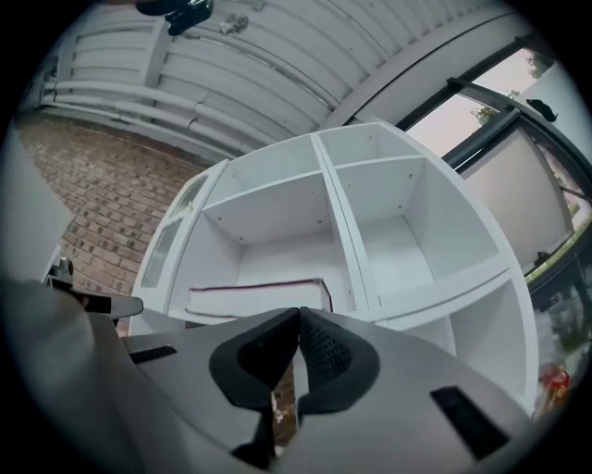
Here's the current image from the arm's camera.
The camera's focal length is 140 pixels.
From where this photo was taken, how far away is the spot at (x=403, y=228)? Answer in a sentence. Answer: The camera is 0.457 meters from the spot at (x=403, y=228).
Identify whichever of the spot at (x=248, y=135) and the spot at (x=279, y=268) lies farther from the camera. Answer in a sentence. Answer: The farther one is the spot at (x=248, y=135).
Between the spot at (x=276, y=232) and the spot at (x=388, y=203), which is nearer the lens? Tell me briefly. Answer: The spot at (x=388, y=203), it seems.
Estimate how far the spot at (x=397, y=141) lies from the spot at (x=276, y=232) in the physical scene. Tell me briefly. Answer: Around 0.578 meters, point to point.
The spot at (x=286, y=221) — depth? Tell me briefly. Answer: 0.493 meters from the camera.
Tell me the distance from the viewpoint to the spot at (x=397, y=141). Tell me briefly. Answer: Maybe 0.383 meters.
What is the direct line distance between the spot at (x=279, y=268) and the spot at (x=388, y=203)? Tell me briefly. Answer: Roughly 0.456 meters.
